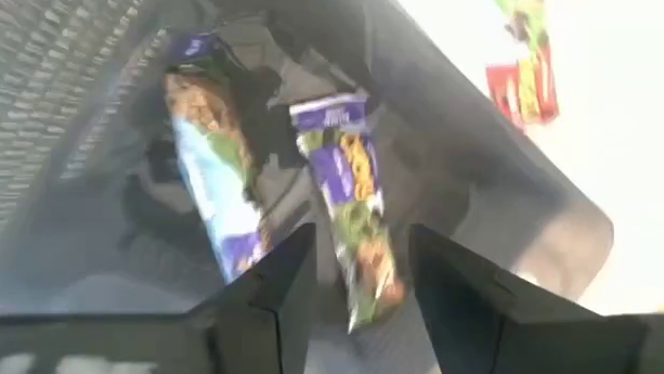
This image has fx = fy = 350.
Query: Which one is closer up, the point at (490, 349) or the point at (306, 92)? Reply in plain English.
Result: The point at (490, 349) and the point at (306, 92) differ in depth, and the closer of them is the point at (490, 349).
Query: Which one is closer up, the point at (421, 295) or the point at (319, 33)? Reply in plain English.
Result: The point at (421, 295) and the point at (319, 33) differ in depth, and the closer of them is the point at (421, 295).
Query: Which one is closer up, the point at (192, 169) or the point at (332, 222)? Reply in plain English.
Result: The point at (192, 169) and the point at (332, 222) differ in depth, and the closer of them is the point at (192, 169).
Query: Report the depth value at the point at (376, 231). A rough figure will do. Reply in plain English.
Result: The z-distance from the camera to the point at (376, 231) is 184 millimeters.
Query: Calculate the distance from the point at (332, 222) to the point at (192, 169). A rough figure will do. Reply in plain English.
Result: Going straight from the point at (332, 222) to the point at (192, 169) covers 77 millimeters.
